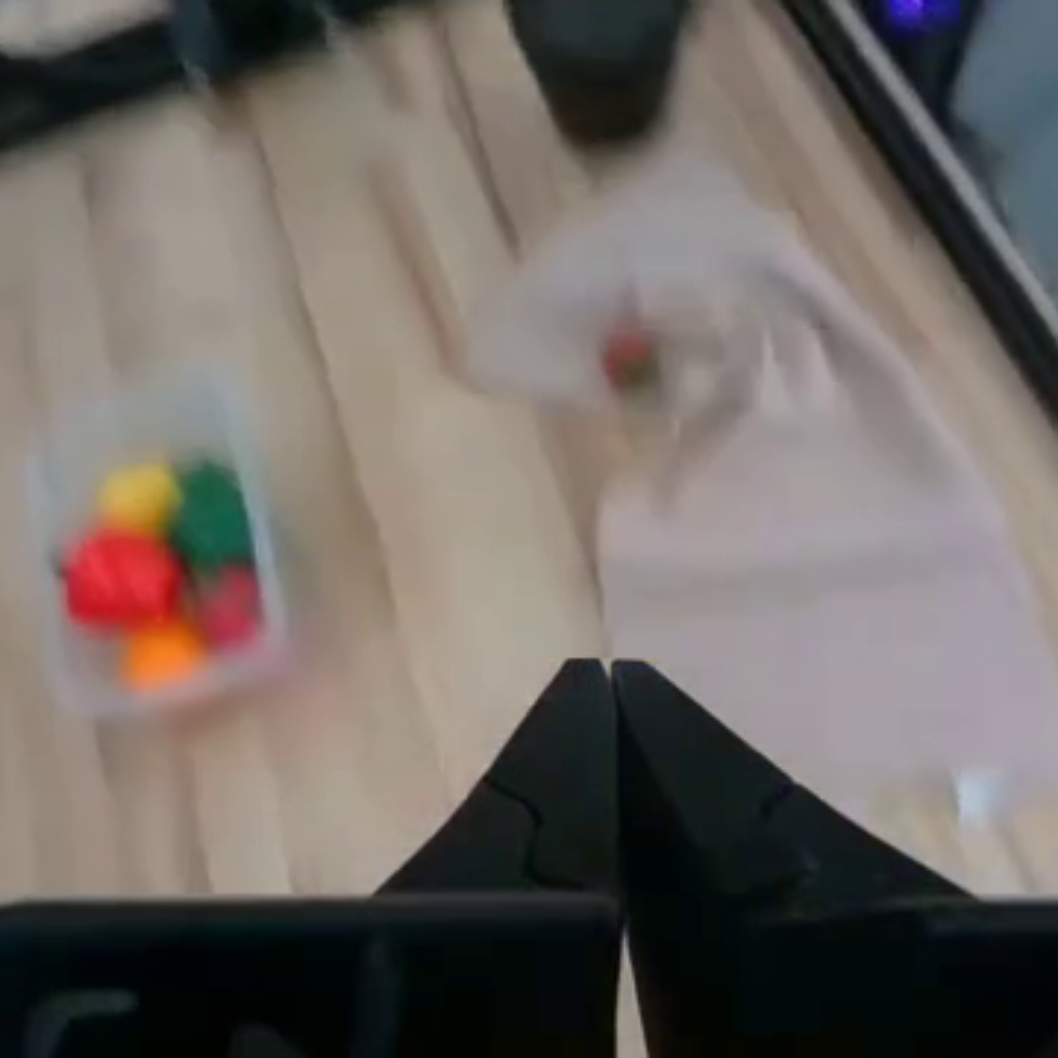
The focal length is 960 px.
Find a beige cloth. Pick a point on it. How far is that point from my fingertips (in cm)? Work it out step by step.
Where the fingertips would meet: pixel (622, 697), depth ≈ 10.9 cm
Beige cloth: pixel (809, 571), depth ≈ 51.1 cm
Forward = object depth - fingertip depth = 51.1 - 10.9 = 40.2 cm
Right of the fingertips ≈ 14.0 cm
Down from the fingertips ≈ 0.1 cm
Straight-line distance = √(forward² + right² + down²) = √(40.2² + 14.0² + 0.1²) = 42.6 cm
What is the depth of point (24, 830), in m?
0.52
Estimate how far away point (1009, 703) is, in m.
0.48
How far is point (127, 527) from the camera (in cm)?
48.6
